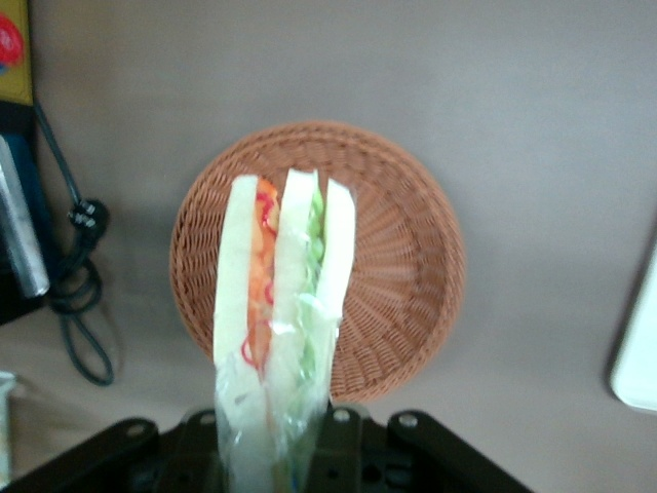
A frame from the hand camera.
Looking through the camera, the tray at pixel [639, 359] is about 444 mm away.
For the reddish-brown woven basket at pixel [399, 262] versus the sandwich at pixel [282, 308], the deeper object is the reddish-brown woven basket.
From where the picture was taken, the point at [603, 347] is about 447 mm away.
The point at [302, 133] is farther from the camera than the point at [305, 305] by 221 mm.
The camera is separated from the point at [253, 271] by 150 mm.
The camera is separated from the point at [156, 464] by 96 mm.
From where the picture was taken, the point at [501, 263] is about 434 mm away.
